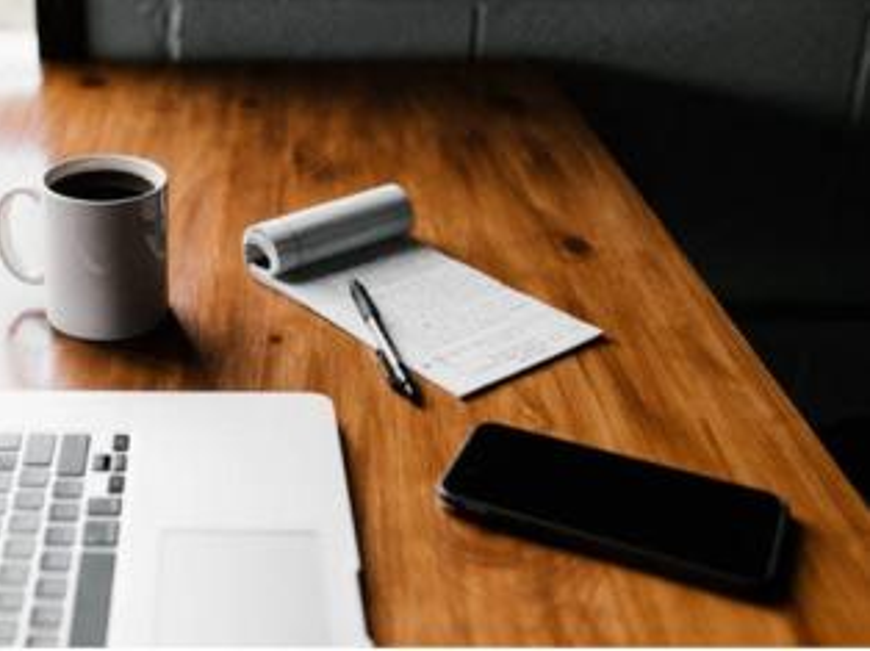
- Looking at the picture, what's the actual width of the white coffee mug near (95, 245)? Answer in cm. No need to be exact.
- 8 centimetres
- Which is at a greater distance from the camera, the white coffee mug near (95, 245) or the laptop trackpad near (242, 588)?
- The white coffee mug
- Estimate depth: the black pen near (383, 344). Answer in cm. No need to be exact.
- 99 centimetres
